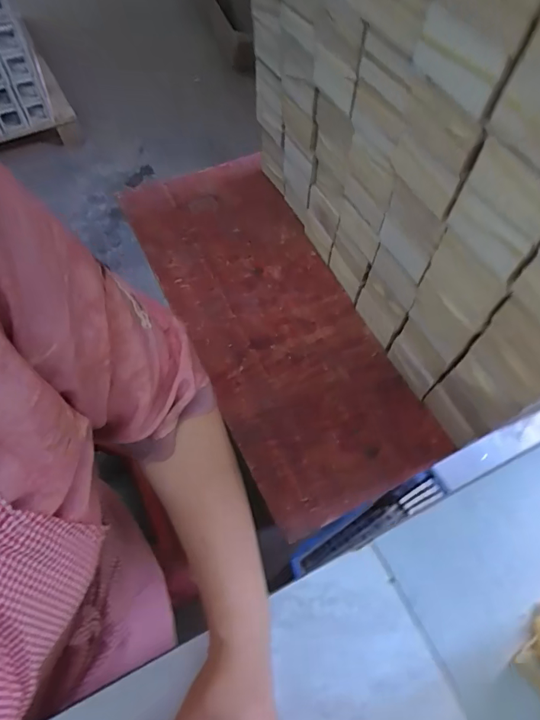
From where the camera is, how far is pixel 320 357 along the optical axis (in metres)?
0.795

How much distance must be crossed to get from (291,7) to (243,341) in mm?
510

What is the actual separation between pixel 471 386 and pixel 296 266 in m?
0.441

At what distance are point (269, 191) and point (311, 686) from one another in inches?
35.96

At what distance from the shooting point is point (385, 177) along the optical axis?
1.969ft

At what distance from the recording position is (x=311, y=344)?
0.799m

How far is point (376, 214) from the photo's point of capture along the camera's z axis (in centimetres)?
66.4

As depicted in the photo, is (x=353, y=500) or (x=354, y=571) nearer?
(x=354, y=571)

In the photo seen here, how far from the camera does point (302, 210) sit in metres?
0.895

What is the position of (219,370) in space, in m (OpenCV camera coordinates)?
(-0.089, 0.018, 0.780)

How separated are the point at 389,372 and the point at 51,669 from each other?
618 millimetres

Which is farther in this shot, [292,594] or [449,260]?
[449,260]

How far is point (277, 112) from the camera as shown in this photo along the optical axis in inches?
32.74

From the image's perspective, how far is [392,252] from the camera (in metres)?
0.677

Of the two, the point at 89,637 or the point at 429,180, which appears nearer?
the point at 89,637

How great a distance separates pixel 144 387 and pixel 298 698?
293mm

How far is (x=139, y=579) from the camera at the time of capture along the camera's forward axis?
0.465 metres

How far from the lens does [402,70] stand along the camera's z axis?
0.494 meters

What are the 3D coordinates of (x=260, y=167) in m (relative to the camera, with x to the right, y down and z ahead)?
(-0.022, -0.441, 1.004)

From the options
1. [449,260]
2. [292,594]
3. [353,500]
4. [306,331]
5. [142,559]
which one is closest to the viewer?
[292,594]

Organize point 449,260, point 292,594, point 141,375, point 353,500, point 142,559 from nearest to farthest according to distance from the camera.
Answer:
point 141,375 < point 292,594 < point 142,559 < point 449,260 < point 353,500

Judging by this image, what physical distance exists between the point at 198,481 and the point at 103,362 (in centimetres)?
13.9

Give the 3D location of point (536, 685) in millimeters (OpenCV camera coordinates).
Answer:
(224, 273, 369)
